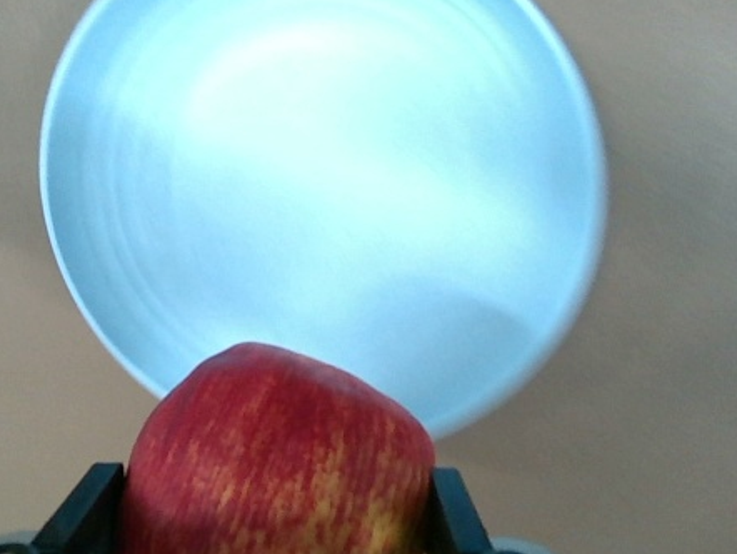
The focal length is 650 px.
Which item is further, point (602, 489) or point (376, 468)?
point (602, 489)

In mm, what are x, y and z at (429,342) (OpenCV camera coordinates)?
(24, 26, 261)

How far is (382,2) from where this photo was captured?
0.214 meters

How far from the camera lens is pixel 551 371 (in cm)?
27.5

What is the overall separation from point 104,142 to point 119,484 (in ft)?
0.454

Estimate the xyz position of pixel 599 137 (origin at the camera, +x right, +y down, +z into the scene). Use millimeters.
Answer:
(82, -50, 238)

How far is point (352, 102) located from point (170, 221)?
8.6 centimetres

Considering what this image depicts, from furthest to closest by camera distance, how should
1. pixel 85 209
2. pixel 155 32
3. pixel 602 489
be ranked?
pixel 602 489 → pixel 85 209 → pixel 155 32

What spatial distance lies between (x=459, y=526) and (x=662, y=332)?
6.70 inches

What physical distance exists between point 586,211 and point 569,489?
0.452ft

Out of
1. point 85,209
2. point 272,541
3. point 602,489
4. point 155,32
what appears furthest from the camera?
point 602,489

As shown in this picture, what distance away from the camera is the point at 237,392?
132 millimetres

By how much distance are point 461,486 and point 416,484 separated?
0.052ft

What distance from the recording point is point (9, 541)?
4.41 inches

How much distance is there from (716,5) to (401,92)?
10.6cm

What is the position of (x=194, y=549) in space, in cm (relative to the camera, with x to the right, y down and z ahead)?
(-3.2, 5.0, 11.7)

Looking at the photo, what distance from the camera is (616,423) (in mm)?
282

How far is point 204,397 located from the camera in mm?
133

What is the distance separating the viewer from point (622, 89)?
0.231 m

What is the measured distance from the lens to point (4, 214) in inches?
10.37

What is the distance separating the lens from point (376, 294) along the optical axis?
0.844ft

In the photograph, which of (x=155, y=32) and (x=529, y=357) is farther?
(x=529, y=357)

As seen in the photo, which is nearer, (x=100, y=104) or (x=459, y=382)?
(x=100, y=104)
